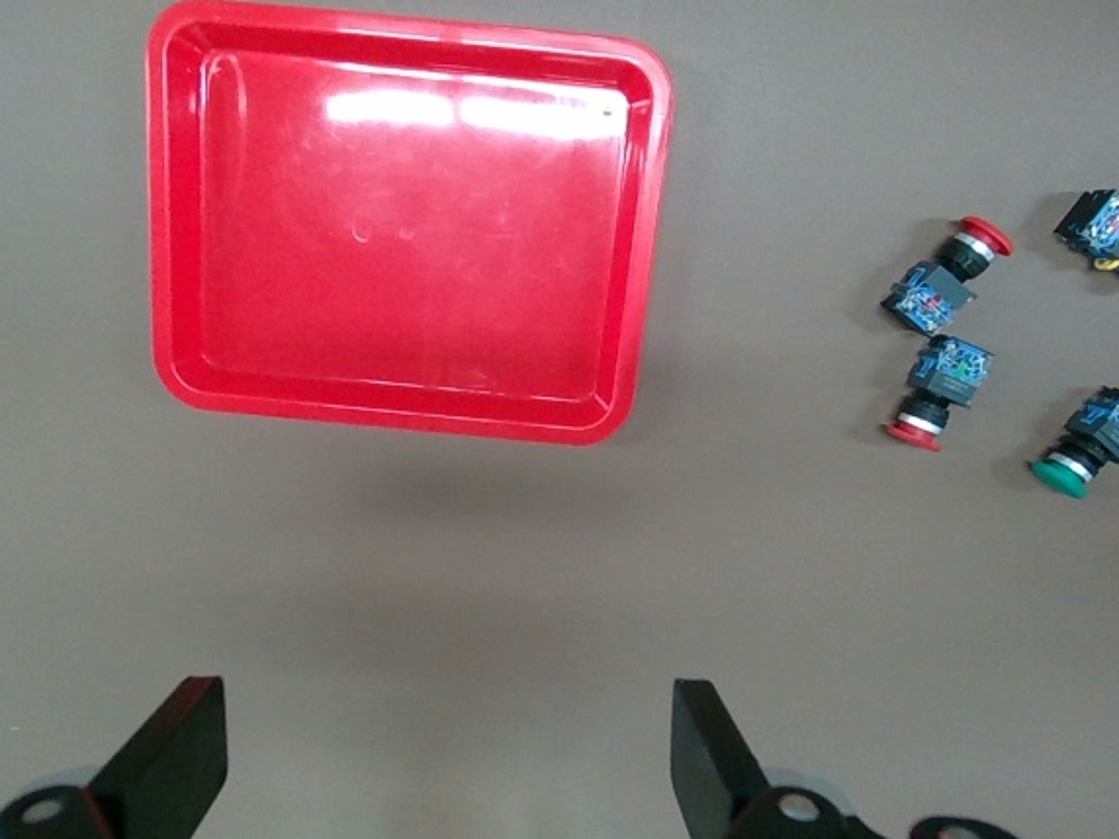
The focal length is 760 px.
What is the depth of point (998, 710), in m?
0.61
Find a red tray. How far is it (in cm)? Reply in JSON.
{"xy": [403, 210], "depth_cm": 52.0}
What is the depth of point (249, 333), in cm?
54.6
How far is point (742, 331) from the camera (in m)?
0.54
